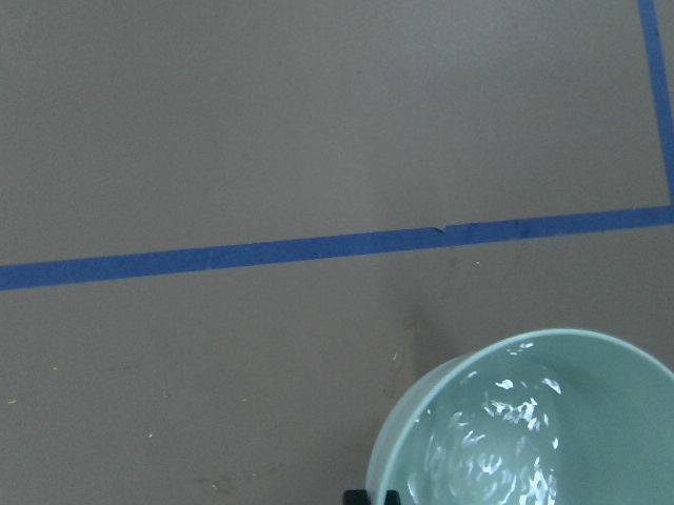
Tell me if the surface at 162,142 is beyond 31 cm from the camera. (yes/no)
No

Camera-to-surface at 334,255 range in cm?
Approx. 22.5 cm

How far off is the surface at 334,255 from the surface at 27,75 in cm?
Approx. 15.4 cm

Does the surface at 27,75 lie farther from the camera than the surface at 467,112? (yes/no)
No

